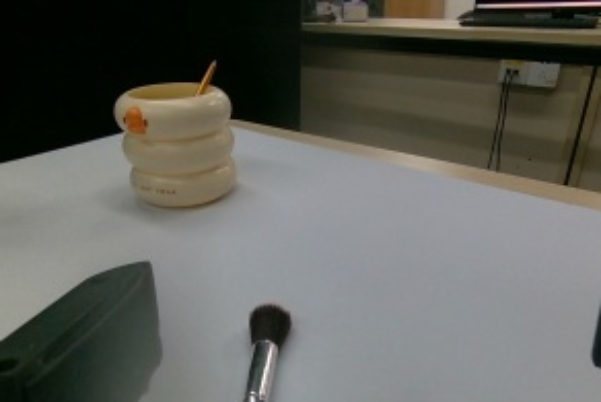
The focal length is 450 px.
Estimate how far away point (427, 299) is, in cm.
29.5
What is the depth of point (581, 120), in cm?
135.3
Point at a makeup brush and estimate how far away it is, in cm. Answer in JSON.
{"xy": [270, 318], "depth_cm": 25.5}
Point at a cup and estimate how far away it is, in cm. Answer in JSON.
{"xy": [180, 139], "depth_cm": 38.6}
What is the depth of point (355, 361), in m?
0.24
